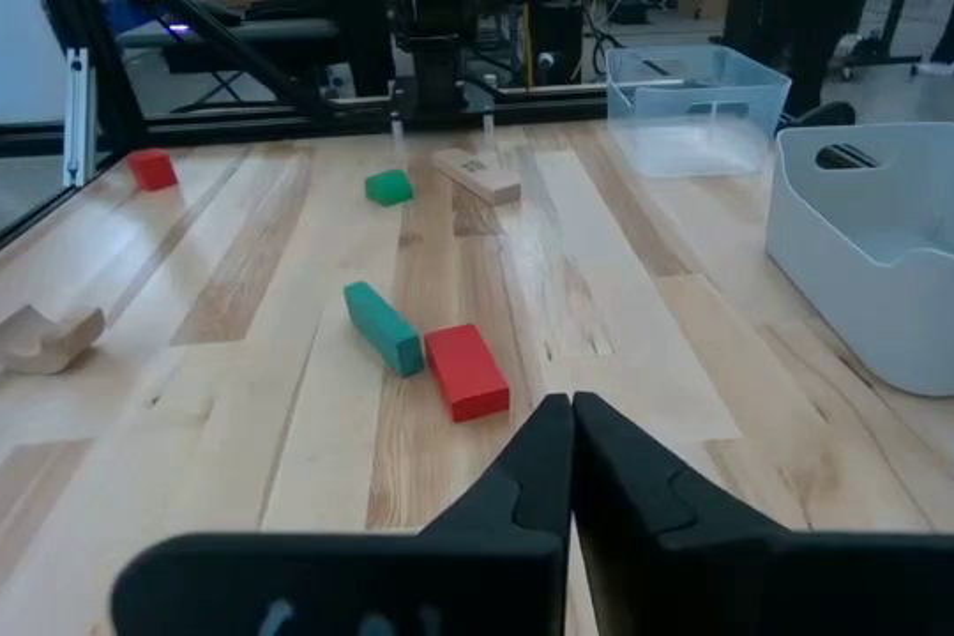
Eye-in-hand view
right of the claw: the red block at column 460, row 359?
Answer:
no
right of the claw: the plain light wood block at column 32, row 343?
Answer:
no
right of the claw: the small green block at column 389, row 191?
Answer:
no
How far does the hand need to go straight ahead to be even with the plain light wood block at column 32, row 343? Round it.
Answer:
approximately 8 inches
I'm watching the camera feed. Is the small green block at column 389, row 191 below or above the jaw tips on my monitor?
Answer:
above
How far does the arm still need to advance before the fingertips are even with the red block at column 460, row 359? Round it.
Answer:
approximately 7 inches
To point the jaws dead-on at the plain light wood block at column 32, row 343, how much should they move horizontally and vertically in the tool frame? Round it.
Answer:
11 inches left, then 3 inches down
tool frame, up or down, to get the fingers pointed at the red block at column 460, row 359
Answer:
down
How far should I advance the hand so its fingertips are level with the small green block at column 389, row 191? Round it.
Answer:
approximately 16 inches
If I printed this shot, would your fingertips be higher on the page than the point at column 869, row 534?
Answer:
yes
